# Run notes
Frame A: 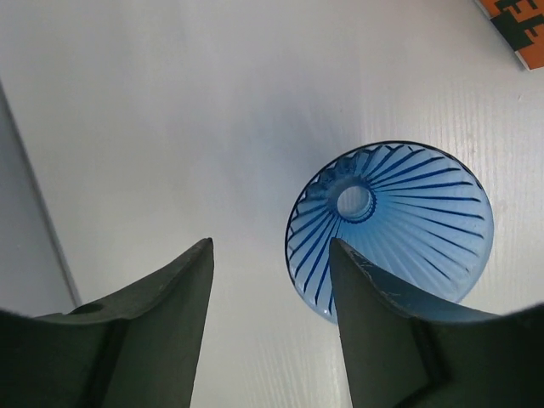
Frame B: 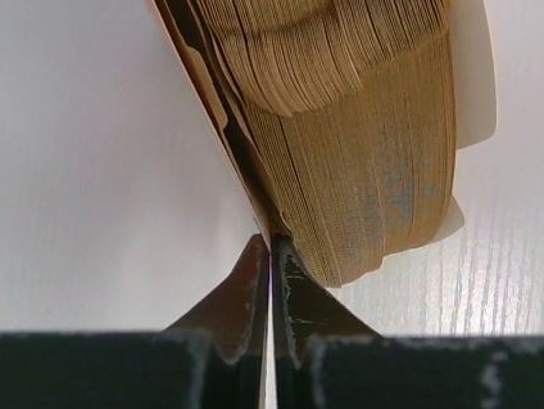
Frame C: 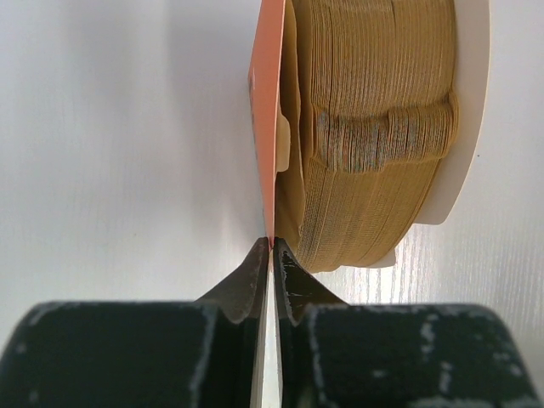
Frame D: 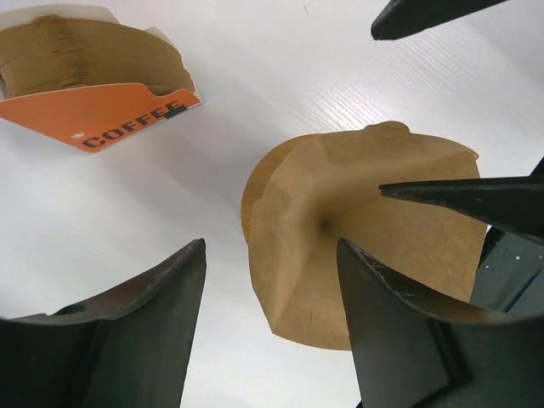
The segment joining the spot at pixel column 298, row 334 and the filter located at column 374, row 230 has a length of 7.6 centimetres.
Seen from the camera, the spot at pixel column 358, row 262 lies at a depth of 11.3 centimetres.
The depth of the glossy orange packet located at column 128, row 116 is 29.7 centimetres.
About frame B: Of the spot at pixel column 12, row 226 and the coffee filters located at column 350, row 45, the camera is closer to the coffee filters located at column 350, row 45.
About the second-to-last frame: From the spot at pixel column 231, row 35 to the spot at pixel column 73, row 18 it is 9.7 centimetres.
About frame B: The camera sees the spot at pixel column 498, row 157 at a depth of 20.9 centimetres.
